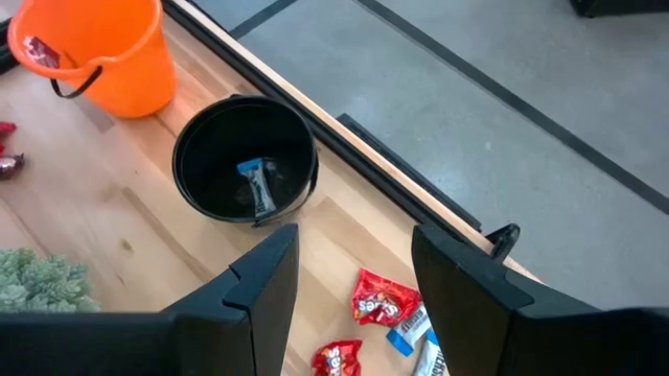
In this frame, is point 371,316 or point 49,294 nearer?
point 49,294

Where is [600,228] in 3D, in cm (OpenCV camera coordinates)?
(106.1, 17.0, 133.2)

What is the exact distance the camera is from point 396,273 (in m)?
0.42

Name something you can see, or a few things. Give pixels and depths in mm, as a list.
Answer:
- blue candy (256, 184): 433 mm
- red candy (39, 50): 408 mm

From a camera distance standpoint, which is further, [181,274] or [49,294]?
[181,274]

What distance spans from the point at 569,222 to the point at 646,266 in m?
0.30

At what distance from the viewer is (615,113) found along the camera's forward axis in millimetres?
1562

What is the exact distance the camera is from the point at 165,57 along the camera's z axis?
44.8 centimetres

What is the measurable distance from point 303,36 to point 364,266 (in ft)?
5.05

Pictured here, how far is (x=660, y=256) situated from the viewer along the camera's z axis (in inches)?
50.91

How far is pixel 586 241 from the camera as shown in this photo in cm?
130.6

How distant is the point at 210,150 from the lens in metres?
0.40

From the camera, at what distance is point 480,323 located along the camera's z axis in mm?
70

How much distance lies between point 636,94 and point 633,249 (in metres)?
0.80

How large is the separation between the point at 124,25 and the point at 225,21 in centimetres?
141.8

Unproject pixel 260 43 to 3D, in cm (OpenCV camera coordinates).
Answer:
(-35.3, -69.7, 166.5)

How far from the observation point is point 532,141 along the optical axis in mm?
1485
